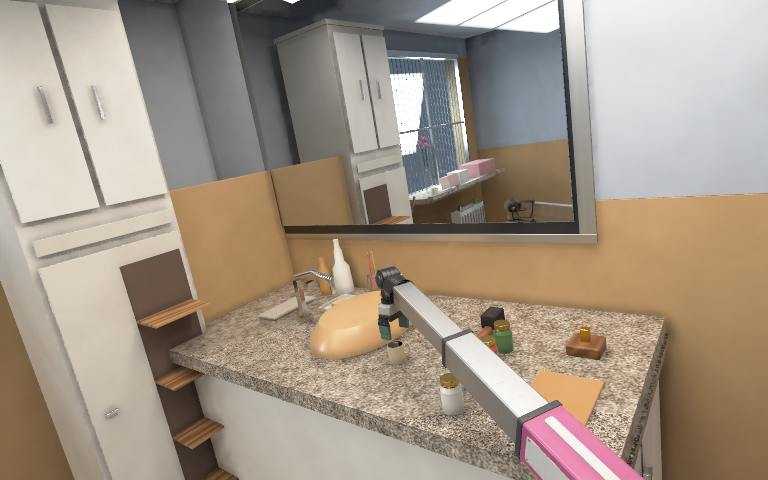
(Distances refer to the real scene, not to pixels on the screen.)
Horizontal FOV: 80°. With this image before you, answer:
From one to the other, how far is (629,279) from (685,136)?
506mm

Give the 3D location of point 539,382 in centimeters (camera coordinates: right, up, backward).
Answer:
(44.6, -40.9, -131.5)

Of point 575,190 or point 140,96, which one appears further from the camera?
point 140,96

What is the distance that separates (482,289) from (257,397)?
1028 mm

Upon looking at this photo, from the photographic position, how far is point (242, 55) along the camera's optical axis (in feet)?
8.06

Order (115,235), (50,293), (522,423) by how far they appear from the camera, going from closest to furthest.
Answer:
(522,423), (50,293), (115,235)

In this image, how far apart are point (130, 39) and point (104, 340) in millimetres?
1666

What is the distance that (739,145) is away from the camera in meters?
1.33

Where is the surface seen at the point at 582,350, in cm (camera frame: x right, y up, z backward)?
(61.1, -34.0, -141.1)

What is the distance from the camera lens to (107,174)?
183.1cm

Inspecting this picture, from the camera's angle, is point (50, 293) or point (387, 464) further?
point (50, 293)

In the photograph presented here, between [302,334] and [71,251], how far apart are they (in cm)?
94.3

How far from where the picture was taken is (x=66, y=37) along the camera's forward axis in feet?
5.63

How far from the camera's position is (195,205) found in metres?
2.24

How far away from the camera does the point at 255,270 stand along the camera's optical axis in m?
2.52

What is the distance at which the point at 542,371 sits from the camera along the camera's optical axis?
4.483ft

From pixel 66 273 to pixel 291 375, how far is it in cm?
94.2

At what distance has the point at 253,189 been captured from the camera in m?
2.50

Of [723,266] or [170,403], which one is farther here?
[170,403]

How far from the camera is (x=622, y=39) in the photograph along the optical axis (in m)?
1.43

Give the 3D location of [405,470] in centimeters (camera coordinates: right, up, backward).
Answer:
(6.6, -70.6, -140.3)

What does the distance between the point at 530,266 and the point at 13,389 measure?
7.823ft

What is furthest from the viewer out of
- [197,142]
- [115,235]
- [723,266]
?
[197,142]
